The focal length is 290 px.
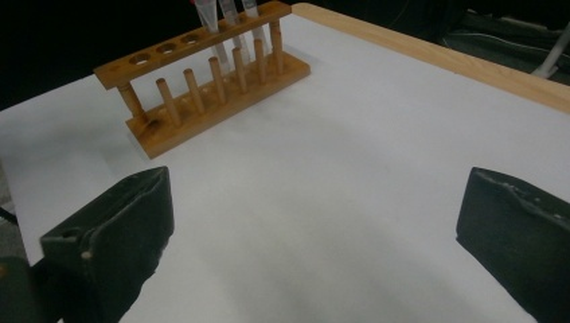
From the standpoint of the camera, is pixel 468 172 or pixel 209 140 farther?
pixel 209 140

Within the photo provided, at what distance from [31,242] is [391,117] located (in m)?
0.381

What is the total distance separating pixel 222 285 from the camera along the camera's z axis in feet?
0.734

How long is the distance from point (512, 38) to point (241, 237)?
2.015 m

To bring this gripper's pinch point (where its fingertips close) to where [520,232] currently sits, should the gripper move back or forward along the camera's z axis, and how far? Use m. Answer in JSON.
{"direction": "back", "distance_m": 0.044}

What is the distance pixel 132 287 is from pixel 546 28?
2.310 metres

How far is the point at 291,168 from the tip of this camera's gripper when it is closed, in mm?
186

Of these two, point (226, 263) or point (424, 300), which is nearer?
point (424, 300)

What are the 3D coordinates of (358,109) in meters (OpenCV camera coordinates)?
(0.090, -0.064, 0.353)

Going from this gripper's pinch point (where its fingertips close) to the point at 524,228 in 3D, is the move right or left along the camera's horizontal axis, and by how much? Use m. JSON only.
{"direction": "right", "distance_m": 0.047}

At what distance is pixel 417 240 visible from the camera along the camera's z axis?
237 mm

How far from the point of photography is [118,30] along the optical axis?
66.9 cm

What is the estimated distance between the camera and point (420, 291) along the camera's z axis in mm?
211

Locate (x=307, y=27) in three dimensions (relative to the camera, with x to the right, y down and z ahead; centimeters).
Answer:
(4.1, -23.8, 51.5)

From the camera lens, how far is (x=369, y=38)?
0.512 m

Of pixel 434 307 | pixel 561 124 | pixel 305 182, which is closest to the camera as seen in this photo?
pixel 434 307

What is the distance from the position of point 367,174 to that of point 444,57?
0.976ft

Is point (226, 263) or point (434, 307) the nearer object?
point (434, 307)

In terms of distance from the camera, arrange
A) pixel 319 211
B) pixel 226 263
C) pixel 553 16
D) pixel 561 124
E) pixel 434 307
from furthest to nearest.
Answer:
pixel 553 16
pixel 561 124
pixel 319 211
pixel 226 263
pixel 434 307

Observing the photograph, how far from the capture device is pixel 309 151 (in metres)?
0.313

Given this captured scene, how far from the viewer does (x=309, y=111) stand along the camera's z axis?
1.174 ft

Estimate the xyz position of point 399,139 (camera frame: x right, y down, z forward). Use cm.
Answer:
(12.5, -2.5, 31.5)

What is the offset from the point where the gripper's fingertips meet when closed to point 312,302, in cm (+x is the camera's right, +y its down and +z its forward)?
(1.2, 9.3, 9.9)

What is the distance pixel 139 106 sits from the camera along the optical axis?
0.327 m

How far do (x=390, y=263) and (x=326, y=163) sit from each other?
0.373 ft

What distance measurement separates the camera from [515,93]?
38.2 cm

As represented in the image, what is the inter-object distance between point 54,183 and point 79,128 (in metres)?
0.092
